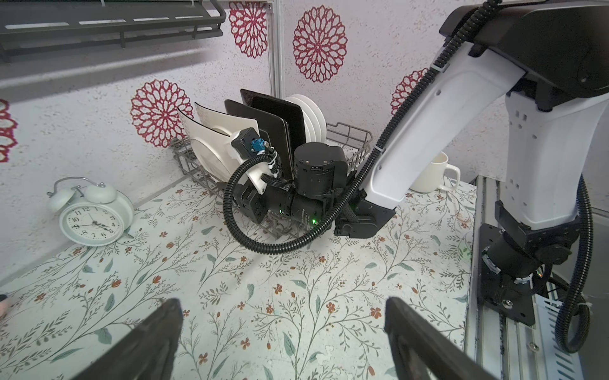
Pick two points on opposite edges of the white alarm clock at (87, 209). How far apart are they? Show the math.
Physical span ~ 13.1 cm
Edge pixels: (66, 236), (108, 184)
Span in pixels = sqrt((108 - 66)**2 + (236 - 184)**2) = 67 px
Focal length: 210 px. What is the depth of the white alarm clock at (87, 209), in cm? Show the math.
Depth = focal length * physical span / span in pixels = 210 * 13.1 / 67 = 41.1 cm
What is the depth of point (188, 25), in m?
0.45
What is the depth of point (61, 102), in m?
0.42
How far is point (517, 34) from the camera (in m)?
0.16
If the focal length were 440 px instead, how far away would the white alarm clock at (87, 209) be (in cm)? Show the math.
Depth = focal length * physical span / span in pixels = 440 * 13.1 / 67 = 86.0 cm
